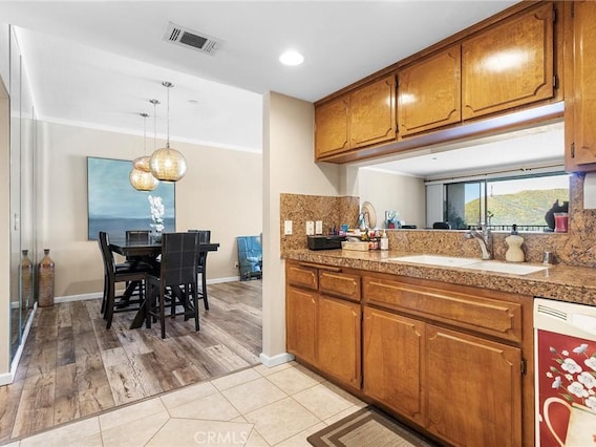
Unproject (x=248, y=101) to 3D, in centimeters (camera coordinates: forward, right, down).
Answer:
(392, -59, -148)

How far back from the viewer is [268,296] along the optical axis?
9.06 ft

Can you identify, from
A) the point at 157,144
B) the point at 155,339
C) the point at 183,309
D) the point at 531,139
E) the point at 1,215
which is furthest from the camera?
the point at 157,144

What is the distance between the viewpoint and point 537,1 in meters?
1.56

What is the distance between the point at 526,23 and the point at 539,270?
49.7 inches

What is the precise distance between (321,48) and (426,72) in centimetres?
70

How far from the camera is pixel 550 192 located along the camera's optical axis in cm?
184

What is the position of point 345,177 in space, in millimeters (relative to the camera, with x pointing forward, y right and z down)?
(3133, 472, -447)

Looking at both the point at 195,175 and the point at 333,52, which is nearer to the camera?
the point at 333,52

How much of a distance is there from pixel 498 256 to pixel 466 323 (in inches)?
28.4

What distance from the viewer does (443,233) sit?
233 cm

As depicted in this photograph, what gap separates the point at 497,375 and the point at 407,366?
19.2 inches

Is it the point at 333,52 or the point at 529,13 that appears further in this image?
the point at 333,52

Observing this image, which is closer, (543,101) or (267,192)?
(543,101)

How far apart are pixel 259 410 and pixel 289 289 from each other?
3.12 ft

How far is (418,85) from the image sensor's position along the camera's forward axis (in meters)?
2.10

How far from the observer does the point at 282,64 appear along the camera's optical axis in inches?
90.9

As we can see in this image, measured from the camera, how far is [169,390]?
2.32m

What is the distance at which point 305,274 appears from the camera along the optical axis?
2.54 meters

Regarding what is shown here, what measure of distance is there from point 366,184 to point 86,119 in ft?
13.7

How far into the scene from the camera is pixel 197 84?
3.51m

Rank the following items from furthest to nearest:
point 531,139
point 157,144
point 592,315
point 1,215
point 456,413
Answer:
1. point 157,144
2. point 1,215
3. point 531,139
4. point 456,413
5. point 592,315

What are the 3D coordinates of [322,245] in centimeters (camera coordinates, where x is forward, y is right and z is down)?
(269, 21, 18)
